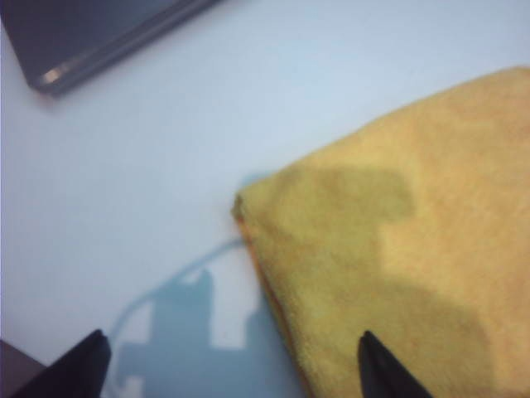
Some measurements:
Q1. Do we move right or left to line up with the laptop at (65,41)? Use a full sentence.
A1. To bring the tool in line with the laptop at (65,41), nudge it left.

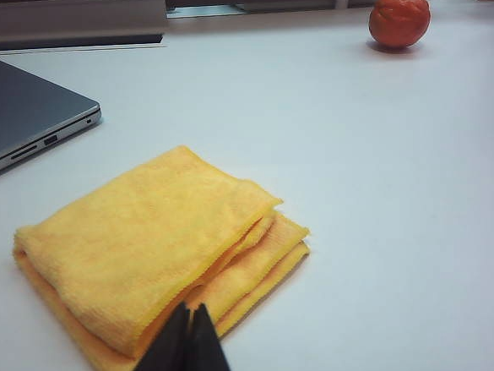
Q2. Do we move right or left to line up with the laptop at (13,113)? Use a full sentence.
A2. To bring the tool in line with the laptop at (13,113), nudge it left.

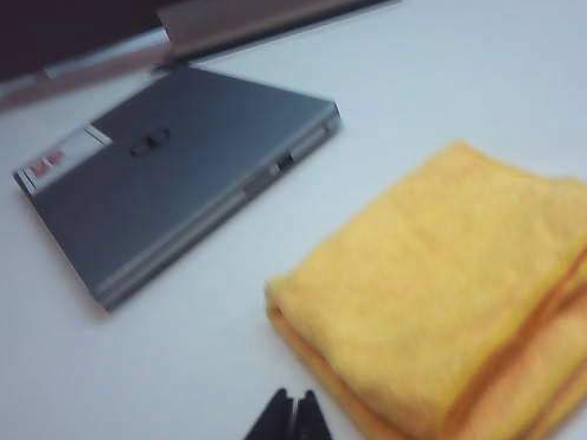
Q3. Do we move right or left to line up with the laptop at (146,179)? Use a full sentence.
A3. To bring the tool in line with the laptop at (146,179), nudge it left.

